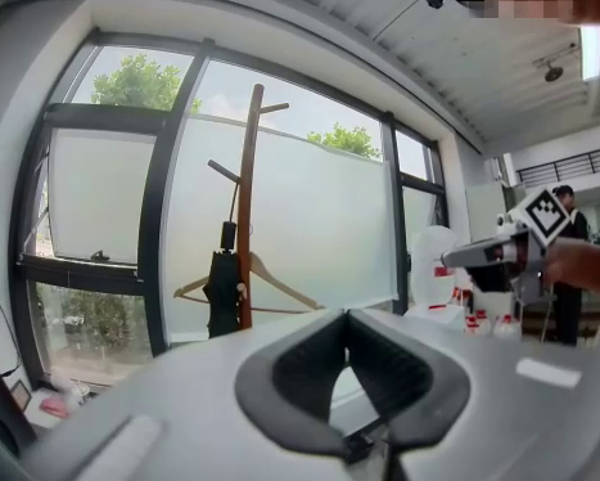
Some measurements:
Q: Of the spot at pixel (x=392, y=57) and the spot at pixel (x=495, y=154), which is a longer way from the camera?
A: The spot at pixel (x=495, y=154).
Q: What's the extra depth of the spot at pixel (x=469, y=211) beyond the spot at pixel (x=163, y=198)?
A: 0.74m.
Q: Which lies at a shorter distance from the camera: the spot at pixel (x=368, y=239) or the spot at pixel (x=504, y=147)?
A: The spot at pixel (x=368, y=239).
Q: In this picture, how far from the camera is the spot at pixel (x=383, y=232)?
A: 1.54m.
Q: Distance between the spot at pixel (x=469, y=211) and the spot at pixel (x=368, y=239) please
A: 1.35m.
